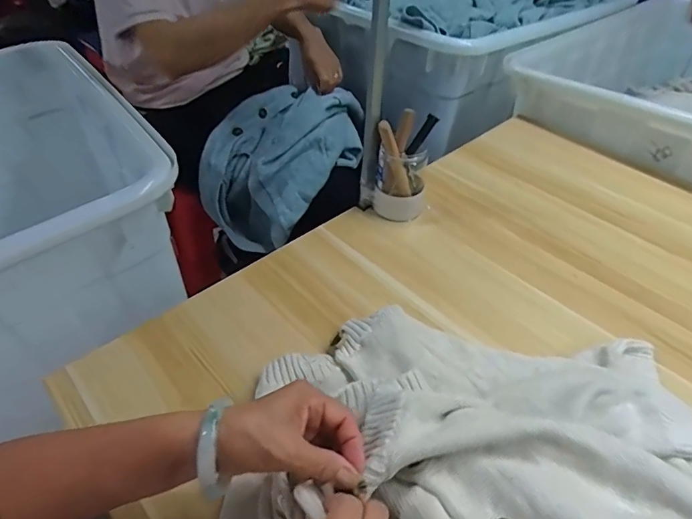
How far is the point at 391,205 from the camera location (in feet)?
2.36

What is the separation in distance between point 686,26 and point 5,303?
187.5 centimetres

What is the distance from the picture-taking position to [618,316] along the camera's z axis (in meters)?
0.60

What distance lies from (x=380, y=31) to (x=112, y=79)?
2.430 feet

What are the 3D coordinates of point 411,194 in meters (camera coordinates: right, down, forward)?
(0.104, -0.102, 0.709)

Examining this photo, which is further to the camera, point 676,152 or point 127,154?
point 127,154

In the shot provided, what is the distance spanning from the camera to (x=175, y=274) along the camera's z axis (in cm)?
80.6

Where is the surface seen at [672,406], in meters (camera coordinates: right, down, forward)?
(0.327, 0.148, 0.448)

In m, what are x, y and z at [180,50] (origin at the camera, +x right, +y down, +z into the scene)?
(-0.324, -0.409, 0.876)

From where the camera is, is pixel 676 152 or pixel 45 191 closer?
pixel 676 152

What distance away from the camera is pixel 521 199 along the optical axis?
79.6cm

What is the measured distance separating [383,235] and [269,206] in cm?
42.7

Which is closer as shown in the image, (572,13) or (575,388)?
(575,388)

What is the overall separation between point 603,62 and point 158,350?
139.1 centimetres

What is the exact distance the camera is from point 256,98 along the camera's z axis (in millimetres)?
1091

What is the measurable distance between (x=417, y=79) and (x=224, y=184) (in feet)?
1.75

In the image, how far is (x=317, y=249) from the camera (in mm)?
658

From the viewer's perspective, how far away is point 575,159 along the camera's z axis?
2.919ft

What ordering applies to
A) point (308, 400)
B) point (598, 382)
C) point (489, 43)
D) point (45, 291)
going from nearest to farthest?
point (308, 400)
point (598, 382)
point (45, 291)
point (489, 43)

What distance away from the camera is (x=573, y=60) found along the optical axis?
1.14 m

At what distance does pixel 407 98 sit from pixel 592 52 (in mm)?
514

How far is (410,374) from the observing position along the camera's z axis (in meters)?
0.46

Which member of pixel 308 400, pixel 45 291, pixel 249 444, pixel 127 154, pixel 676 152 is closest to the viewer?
pixel 249 444
